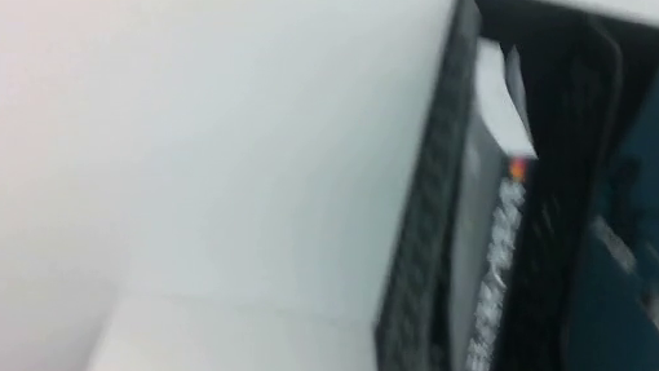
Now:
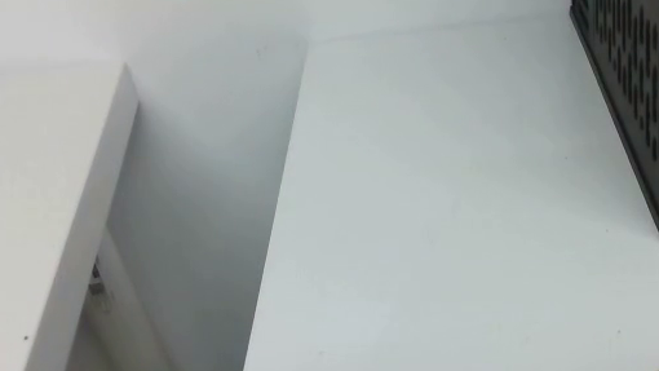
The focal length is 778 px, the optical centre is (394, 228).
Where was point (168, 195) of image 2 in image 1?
out of view
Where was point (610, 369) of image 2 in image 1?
out of view
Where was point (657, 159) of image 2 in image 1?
out of view
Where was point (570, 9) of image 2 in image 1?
[373, 325]
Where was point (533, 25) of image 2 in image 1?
[338, 331]
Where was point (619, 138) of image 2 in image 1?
out of view
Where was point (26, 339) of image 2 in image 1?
out of view
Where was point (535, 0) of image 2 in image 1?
[345, 312]
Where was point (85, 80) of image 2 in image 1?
out of view
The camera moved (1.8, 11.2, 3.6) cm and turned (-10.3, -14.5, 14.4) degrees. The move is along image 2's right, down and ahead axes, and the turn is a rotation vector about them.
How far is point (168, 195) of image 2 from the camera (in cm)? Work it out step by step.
In image 1: out of view, so can't triangulate
Depth ≈ 69.5 cm
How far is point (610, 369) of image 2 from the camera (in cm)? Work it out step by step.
In image 1: out of view, so can't triangulate
Depth ≈ 33.7 cm
